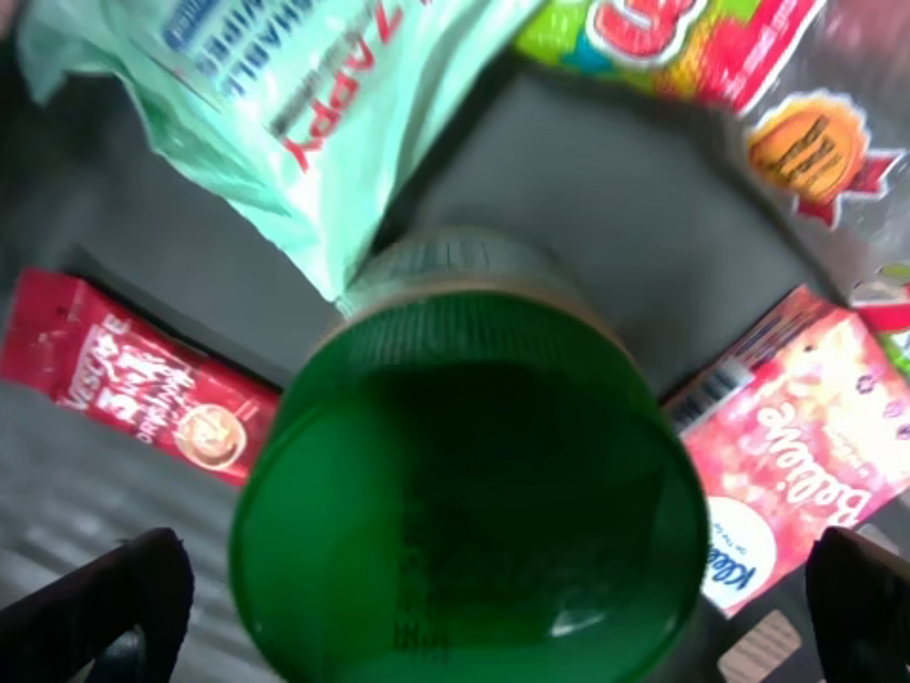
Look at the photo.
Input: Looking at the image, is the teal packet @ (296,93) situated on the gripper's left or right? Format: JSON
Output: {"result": "left"}
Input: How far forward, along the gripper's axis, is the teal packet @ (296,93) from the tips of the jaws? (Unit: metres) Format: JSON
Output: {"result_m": 0.048}
